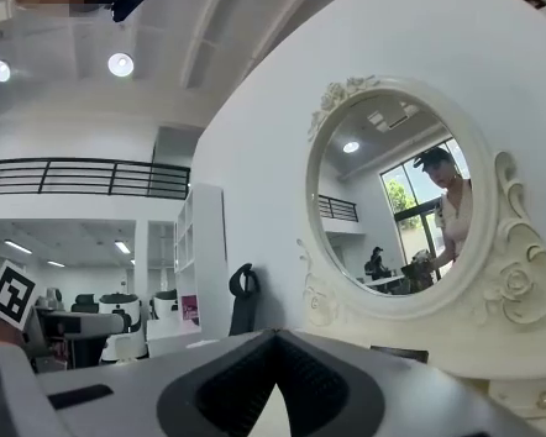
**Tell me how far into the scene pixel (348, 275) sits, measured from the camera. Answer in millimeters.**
Approx. 499 mm.

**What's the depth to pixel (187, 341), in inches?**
Approx. 41.2 in.

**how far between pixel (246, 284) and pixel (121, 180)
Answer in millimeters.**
Approx. 3673 mm.

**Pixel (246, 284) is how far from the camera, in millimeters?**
Approx. 938 mm.

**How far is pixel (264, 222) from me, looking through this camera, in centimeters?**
Approx. 95.0 cm.

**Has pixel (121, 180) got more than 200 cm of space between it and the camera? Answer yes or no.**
Yes.

